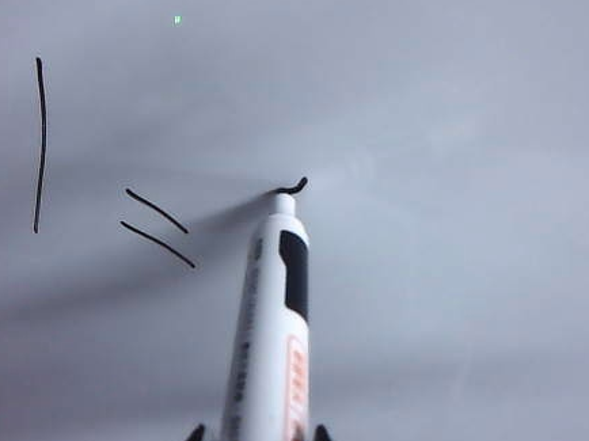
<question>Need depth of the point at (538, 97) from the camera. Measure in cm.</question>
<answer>About 14.4 cm.</answer>
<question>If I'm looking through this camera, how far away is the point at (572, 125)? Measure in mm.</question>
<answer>Approximately 143 mm.</answer>
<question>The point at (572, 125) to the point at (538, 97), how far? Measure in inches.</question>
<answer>About 0.4 in.</answer>
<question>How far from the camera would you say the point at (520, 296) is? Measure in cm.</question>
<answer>Its depth is about 16.9 cm.</answer>
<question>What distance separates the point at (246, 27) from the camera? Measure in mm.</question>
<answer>The camera is 167 mm from the point at (246, 27).</answer>
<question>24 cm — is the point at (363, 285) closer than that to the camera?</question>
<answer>yes</answer>
